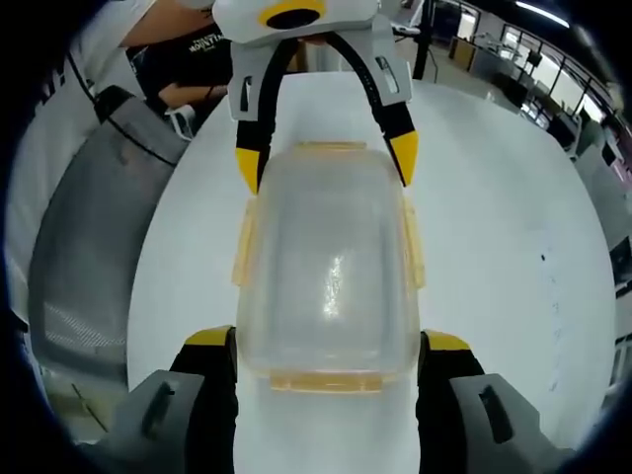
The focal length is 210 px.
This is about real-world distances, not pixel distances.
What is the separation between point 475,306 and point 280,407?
0.701 feet

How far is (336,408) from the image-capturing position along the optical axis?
0.458 feet

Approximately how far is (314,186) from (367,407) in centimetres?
20.6

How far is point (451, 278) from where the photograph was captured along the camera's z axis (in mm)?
184

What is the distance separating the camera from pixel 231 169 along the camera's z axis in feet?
0.858

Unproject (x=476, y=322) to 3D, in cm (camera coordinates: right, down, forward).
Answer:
(15.6, 8.4, 16.2)

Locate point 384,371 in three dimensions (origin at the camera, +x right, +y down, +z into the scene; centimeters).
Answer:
(3.9, 8.6, 11.4)

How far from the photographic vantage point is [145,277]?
20.0 centimetres

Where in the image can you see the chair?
(83, 256)

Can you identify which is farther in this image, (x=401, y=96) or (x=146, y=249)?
(x=146, y=249)

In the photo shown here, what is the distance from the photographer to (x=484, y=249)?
194 mm

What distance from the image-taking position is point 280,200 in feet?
0.595

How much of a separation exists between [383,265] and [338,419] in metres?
0.144

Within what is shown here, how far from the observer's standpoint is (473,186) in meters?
0.233

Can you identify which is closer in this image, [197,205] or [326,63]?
[197,205]

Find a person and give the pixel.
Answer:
[188,69]

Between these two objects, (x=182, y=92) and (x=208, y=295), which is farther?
(x=182, y=92)

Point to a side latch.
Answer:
[412,247]

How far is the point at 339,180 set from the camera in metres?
0.183
